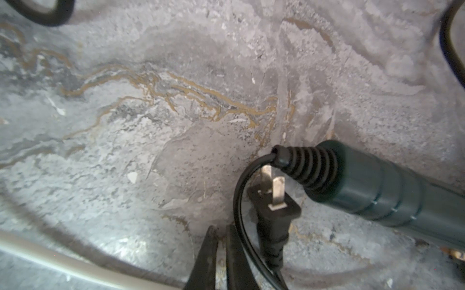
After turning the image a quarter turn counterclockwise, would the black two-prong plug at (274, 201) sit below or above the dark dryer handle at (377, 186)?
below

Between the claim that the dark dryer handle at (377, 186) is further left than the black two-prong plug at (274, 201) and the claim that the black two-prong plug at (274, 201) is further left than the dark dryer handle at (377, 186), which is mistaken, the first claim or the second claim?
the first claim

